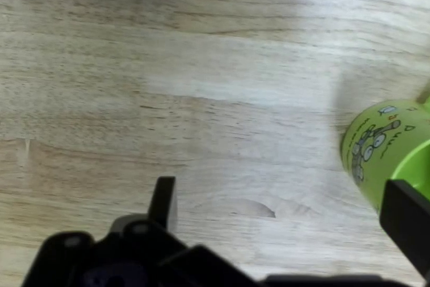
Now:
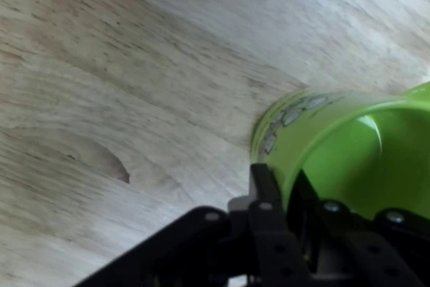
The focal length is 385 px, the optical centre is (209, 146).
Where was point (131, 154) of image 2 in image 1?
[271, 199]
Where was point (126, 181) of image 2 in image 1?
[273, 216]
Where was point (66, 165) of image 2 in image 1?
[232, 219]
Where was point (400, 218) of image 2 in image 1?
on the gripper
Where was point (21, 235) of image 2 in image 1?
hidden
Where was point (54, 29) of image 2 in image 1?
[199, 141]
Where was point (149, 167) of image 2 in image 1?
[285, 203]
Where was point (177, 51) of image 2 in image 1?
[281, 126]
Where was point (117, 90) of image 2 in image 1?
[249, 164]
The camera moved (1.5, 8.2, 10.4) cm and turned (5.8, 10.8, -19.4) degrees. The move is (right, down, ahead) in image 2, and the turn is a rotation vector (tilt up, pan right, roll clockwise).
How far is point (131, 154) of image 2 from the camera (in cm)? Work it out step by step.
Match in image 1: (271, 199)
Lens distortion: small
With the camera's turn undone = (271, 199) rotated by (-5.8, -10.8, 19.4) degrees = (172, 244)
Shift in y = 244 - 154 = 90 px
Pixels from centre = 244 - 146 = 98 px
Depth = (focal length * move down - pixels from centre * move ahead) / shift = (385 * 8.2 - 98 * 10.4) / 90 = (3157 - 1019.2) / 90 = 2137.8 / 90 = 23.8 cm
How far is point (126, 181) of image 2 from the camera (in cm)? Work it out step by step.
Match in image 1: (273, 216)
Lens distortion: small
With the camera's turn undone = (273, 216) rotated by (-5.8, -10.8, 19.4) degrees = (168, 261)
Shift in y = 261 - 181 = 80 px
Pixels from centre = 261 - 146 = 115 px
Depth = (focal length * move down - pixels from centre * move ahead) / shift = (385 * 8.2 - 115 * 10.4) / 80 = (3157 - 1196) / 80 = 1961 / 80 = 24.5 cm
